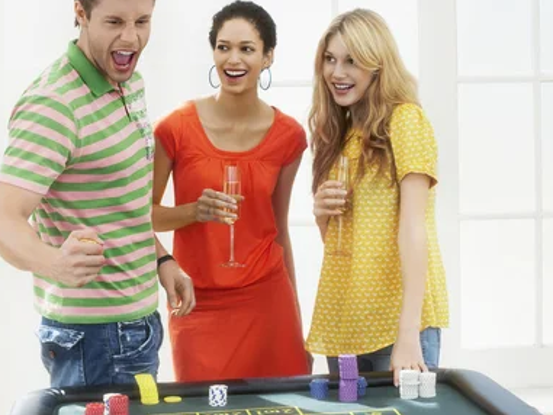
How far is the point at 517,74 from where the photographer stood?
451cm

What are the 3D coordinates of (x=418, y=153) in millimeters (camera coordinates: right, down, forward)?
(352, -134, 2586)

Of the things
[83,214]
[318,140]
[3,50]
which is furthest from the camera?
[3,50]

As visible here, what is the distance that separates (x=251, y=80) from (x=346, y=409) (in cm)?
111

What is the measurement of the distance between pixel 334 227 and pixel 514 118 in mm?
2048

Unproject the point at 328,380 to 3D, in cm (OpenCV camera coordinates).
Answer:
(11, 38, 226)

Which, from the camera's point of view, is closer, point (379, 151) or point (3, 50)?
point (379, 151)

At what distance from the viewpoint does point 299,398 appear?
2221mm

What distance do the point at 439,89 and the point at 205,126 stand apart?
1.74m

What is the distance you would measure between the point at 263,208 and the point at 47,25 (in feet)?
5.28

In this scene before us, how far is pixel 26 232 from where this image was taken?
208 cm

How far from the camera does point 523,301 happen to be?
459 cm

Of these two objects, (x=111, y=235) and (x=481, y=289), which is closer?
(x=111, y=235)

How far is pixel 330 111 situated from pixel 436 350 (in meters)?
0.70

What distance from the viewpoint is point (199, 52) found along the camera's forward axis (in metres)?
4.12

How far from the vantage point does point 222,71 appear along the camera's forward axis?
2.87 metres

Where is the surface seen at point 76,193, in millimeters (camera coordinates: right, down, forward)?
(-446, -31, 2307)

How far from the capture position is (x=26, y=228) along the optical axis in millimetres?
2089

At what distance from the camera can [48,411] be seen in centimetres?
205

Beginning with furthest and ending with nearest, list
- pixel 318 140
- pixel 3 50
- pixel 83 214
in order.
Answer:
1. pixel 3 50
2. pixel 318 140
3. pixel 83 214

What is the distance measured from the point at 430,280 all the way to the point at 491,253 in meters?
1.95

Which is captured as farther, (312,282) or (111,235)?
(312,282)

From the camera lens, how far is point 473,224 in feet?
14.9
